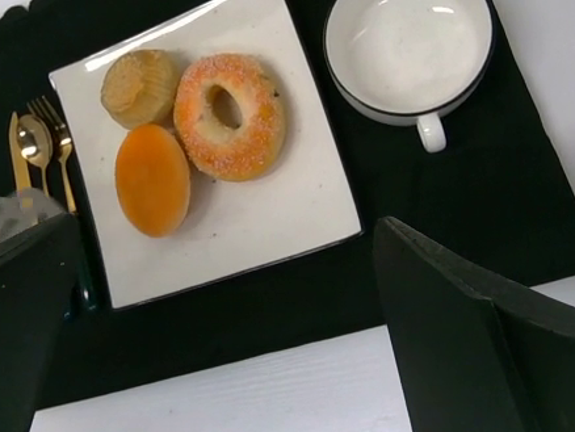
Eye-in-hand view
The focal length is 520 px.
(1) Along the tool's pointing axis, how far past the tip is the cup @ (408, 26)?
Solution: 232mm or so.
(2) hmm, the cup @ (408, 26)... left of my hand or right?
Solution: Looks like right.
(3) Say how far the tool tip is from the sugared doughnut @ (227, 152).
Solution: Around 225mm, I'd say.
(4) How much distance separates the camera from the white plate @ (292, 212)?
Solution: Somewhere near 384mm.
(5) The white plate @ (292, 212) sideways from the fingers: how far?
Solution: About 41mm to the right, I think.
